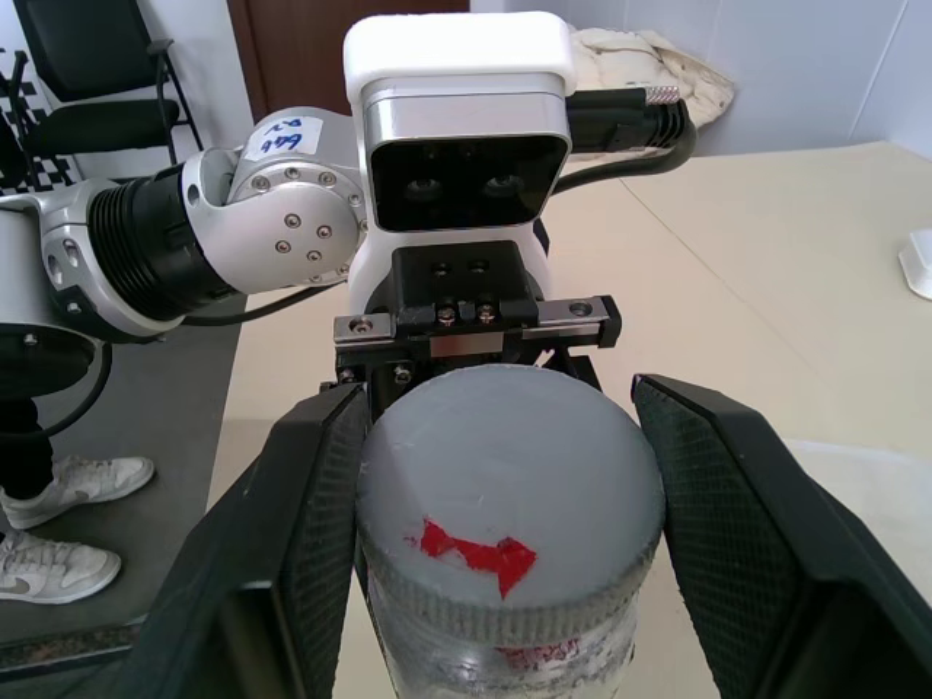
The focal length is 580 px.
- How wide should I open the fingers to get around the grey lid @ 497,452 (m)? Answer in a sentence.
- The grey lid @ 497,452 has a width of 0.044 m.
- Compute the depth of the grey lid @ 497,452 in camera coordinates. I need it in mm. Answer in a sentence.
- Along the camera's viewing axis, the grey lid @ 497,452 is 88 mm out.
